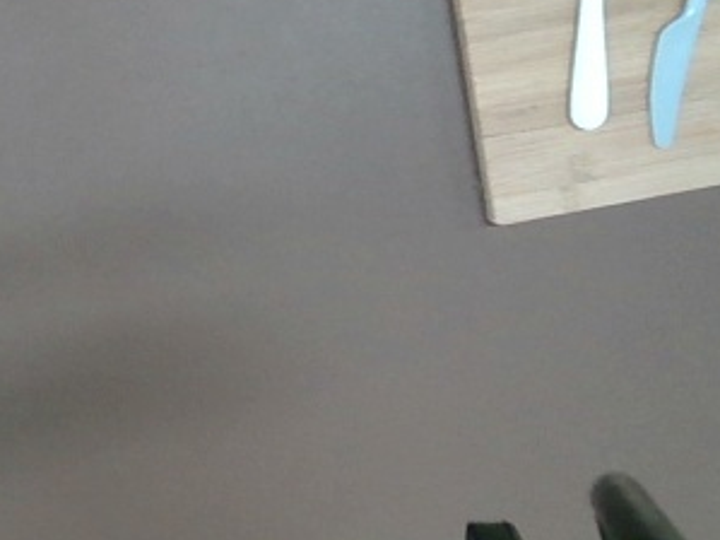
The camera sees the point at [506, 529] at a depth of 0.147 m.
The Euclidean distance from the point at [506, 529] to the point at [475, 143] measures 0.449 m.
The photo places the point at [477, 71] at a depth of 0.561 m.
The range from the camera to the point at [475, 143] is 0.578 m.
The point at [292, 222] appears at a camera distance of 0.574 m.
